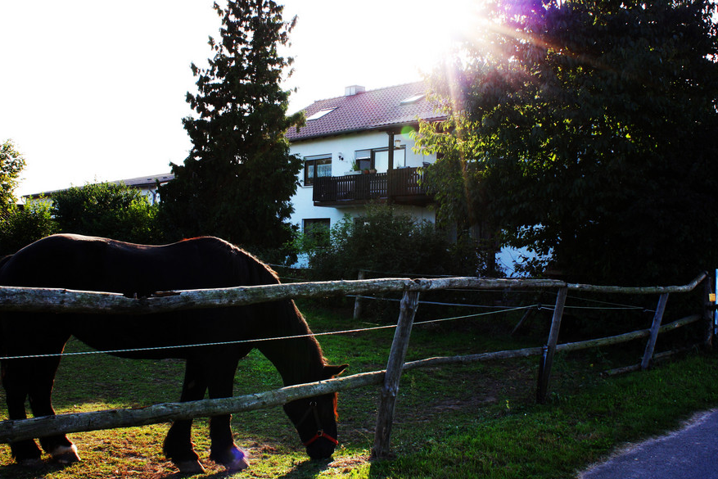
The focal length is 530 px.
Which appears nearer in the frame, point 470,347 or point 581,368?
point 581,368

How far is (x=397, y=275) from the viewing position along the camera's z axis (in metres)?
11.3

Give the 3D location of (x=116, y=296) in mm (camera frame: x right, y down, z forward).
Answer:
(-1194, 282, 2629)

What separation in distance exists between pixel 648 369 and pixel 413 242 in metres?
5.64

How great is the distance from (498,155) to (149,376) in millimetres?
5870

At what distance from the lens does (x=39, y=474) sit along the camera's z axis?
141 inches

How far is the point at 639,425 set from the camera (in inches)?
172

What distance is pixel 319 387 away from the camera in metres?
3.59

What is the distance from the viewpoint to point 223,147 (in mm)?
18286

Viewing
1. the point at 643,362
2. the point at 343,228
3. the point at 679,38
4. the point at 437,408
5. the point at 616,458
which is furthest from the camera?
the point at 343,228

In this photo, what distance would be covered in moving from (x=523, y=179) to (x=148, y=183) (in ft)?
115

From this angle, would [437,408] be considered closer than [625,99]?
Yes

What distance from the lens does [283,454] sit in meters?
4.05

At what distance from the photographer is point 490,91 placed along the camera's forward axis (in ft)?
26.9

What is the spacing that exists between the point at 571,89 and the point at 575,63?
64 centimetres

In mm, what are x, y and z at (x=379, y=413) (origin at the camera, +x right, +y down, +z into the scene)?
(145, 1234, 3795)

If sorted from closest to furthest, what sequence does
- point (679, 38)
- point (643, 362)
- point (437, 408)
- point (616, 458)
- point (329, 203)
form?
point (616, 458) < point (437, 408) < point (643, 362) < point (679, 38) < point (329, 203)

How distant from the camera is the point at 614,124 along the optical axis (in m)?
7.81

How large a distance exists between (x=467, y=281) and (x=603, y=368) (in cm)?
378

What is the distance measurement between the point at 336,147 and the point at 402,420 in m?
19.4

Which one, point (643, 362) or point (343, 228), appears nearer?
point (643, 362)

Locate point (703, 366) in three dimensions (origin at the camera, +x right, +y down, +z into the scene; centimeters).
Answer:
(425, 156, 659)

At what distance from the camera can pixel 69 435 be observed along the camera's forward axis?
4518 mm
